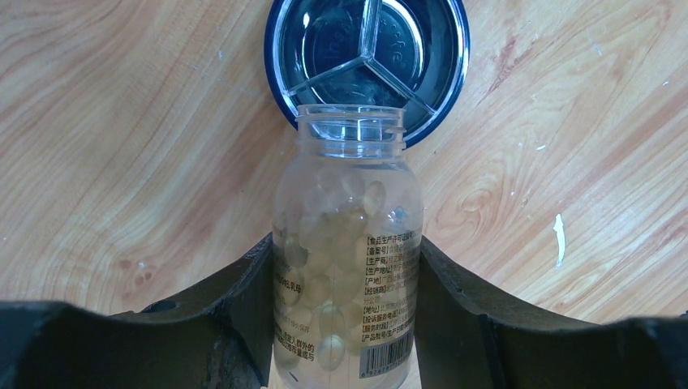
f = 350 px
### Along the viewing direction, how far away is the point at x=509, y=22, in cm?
14.1 centimetres

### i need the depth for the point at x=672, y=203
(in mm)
183 millimetres

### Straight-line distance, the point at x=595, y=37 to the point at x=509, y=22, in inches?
1.6 inches

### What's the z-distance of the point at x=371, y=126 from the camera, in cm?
10.0 centimetres

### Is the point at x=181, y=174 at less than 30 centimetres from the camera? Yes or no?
yes

